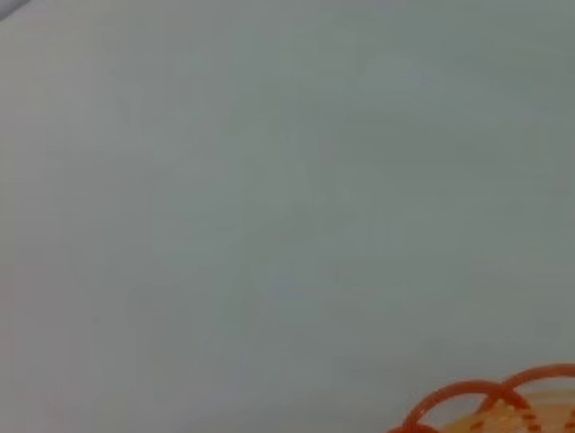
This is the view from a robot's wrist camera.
Q: distance between pixel column 375, row 430 and pixel column 234, row 227, in inches? Tell me briefly.
=> Measured point to point, pixel column 375, row 430 and pixel column 234, row 227 are 4.2 inches apart.
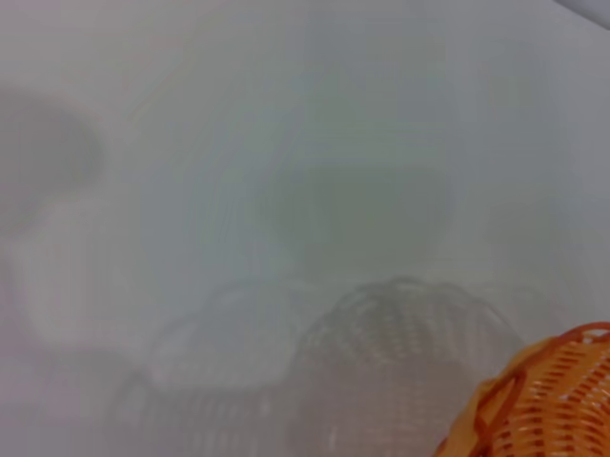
Q: distance between pixel column 451, row 254 and pixel column 157, row 276, in inches? Tell me briefly.
=> Measured point to point, pixel column 451, row 254 and pixel column 157, row 276 are 6.5 inches apart.
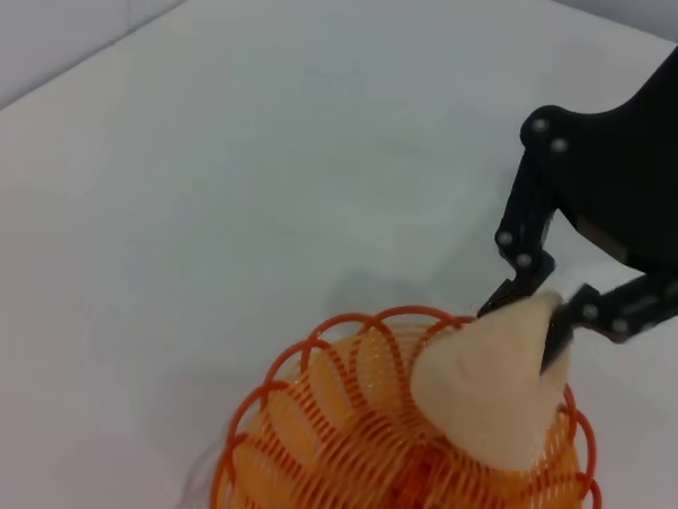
Q: distance between pixel column 74, row 180 and pixel column 260, row 105, in inches? Tell me briefly.
=> Measured point to point, pixel column 74, row 180 and pixel column 260, row 105 are 6.1 inches apart.
